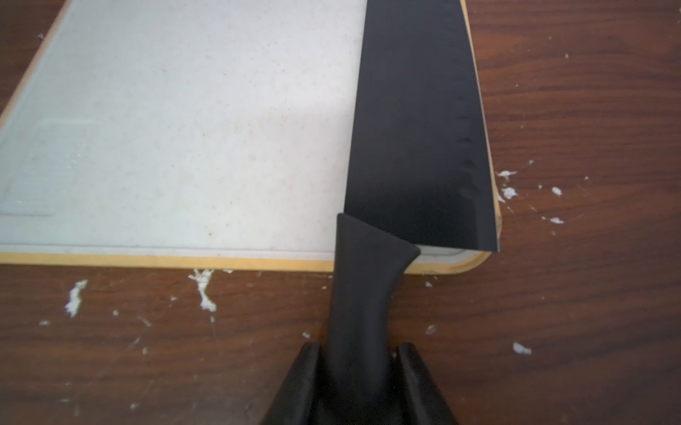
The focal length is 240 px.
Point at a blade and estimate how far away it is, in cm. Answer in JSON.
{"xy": [419, 176], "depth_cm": 11.7}
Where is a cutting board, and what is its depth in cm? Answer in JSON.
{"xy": [176, 121], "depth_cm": 13.4}
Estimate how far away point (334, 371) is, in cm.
7.7
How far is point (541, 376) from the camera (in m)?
0.10
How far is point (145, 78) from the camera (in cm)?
14.4
